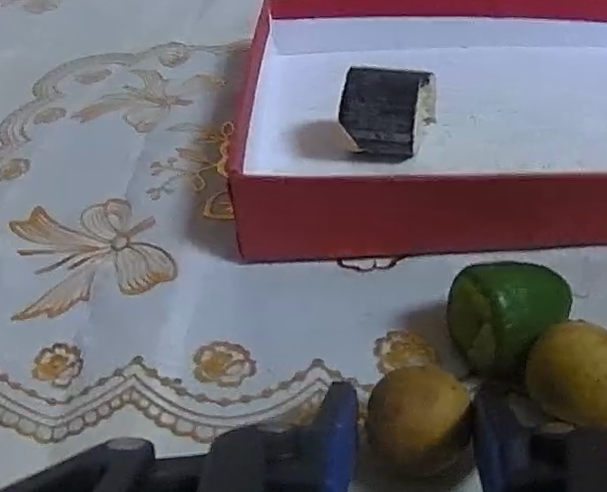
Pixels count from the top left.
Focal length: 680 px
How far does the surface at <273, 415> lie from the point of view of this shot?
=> 0.179 m
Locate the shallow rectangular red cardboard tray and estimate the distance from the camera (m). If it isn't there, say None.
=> <583, 204>, 0.211 m
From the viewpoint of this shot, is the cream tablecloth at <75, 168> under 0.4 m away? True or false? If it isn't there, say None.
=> True
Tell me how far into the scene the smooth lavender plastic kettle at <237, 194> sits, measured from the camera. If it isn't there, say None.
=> None
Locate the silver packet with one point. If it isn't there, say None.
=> None
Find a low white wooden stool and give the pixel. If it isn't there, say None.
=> None
